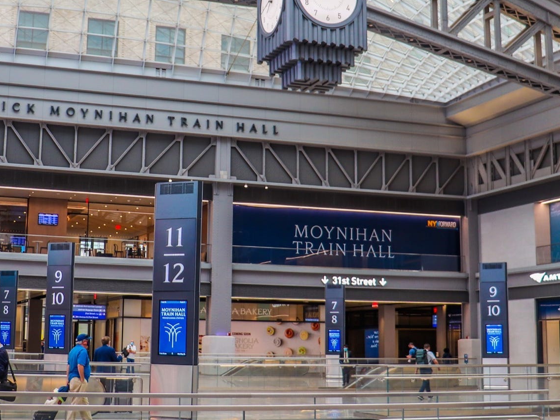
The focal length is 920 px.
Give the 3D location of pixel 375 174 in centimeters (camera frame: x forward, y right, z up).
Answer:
(4701, 480, 180)

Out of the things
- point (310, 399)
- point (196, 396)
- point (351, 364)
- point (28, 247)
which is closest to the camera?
point (196, 396)

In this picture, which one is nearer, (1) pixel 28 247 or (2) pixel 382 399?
(2) pixel 382 399

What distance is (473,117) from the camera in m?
47.0

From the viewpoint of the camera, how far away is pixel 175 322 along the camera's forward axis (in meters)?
18.0

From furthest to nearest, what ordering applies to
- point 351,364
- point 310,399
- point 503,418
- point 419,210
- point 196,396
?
point 419,210 > point 351,364 > point 310,399 > point 196,396 > point 503,418

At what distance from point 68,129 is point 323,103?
41.0ft

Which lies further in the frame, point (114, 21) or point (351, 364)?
point (114, 21)

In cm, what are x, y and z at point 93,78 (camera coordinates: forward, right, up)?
(4120, -852, 603)

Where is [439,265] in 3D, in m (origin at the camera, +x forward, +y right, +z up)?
(47.83, 8.11, -2.81)

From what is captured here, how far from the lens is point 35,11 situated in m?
40.2

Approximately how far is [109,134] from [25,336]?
11898 millimetres

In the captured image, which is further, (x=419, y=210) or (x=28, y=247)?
(x=419, y=210)

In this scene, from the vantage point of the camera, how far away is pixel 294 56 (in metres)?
16.4

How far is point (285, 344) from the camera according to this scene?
4809cm

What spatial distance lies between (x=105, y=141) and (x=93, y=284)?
657 centimetres

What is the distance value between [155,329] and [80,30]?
2605cm

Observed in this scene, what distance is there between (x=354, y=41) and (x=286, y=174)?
2812 cm

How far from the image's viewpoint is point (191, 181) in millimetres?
18834

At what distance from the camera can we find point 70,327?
27.8 metres

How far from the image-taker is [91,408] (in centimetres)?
710

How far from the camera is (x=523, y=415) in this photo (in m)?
8.30

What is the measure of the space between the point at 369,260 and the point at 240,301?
693 cm
